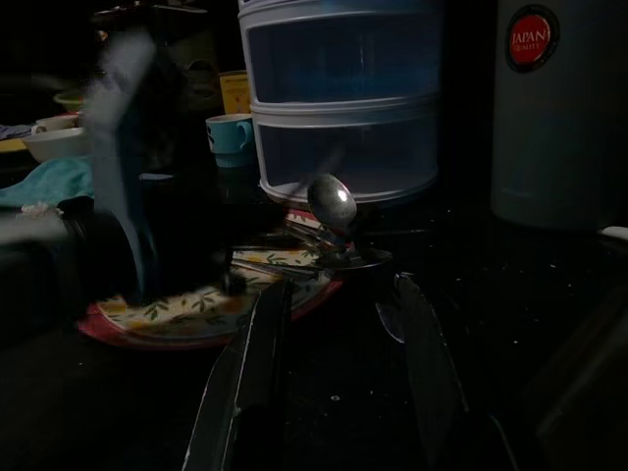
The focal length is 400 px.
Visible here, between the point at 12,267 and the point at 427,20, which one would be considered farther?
the point at 427,20

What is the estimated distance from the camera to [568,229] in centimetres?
35.4

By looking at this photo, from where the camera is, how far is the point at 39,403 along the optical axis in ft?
0.731

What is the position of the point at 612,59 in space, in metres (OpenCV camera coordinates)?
(0.221, -0.122, 0.296)

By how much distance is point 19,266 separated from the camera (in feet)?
0.538

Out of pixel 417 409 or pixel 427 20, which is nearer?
pixel 417 409

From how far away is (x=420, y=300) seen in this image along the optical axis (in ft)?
0.307

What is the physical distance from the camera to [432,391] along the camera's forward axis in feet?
0.257

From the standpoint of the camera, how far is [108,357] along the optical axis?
25.5cm

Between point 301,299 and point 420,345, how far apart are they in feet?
0.594

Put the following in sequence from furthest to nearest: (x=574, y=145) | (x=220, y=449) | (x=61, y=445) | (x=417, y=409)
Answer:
(x=574, y=145)
(x=61, y=445)
(x=417, y=409)
(x=220, y=449)

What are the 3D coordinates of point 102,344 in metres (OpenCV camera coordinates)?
(-0.143, 0.081, 0.267)

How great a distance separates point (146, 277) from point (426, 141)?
39.3 centimetres

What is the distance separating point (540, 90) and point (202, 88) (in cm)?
56.9

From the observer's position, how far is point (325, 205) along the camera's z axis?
1.190ft

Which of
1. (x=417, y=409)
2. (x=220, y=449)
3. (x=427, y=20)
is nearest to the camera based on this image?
(x=220, y=449)

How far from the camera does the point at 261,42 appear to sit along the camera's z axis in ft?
1.463

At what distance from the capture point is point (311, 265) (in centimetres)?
31.9

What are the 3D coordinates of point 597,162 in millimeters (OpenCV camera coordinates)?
(233, -51, 328)

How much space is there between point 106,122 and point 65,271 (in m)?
0.070

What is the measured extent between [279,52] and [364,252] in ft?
0.943
